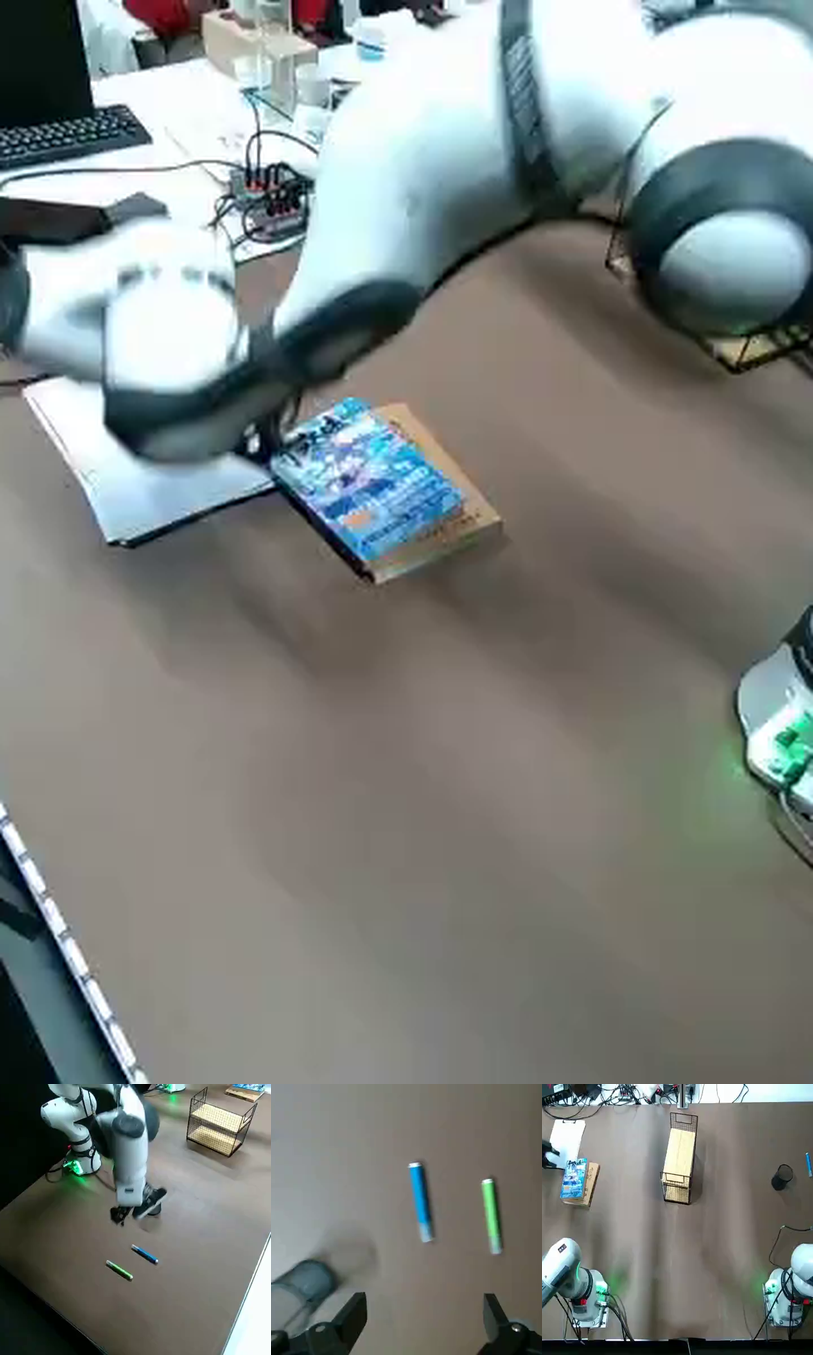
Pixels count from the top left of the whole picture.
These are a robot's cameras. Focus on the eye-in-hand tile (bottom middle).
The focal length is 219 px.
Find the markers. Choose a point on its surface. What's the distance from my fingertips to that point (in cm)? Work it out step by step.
Where the fingertips would meet: at (426, 1296), depth ≈ 15.6 cm
Markers: at (421, 1202), depth ≈ 37.0 cm
Ahead = object depth - fingertip depth = 37.0 - 15.6 = 21.4 cm
Right of the fingertips ≈ -2.0 cm
Down from the fingertips ≈ -8.5 cm
Straight-line distance = √(ahead² + right² + down²) = √(21.4² + (-2.0)² + (-8.5)²) = 23.1 cm
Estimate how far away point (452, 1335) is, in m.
0.43
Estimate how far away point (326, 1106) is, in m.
0.34
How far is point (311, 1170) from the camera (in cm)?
36.0
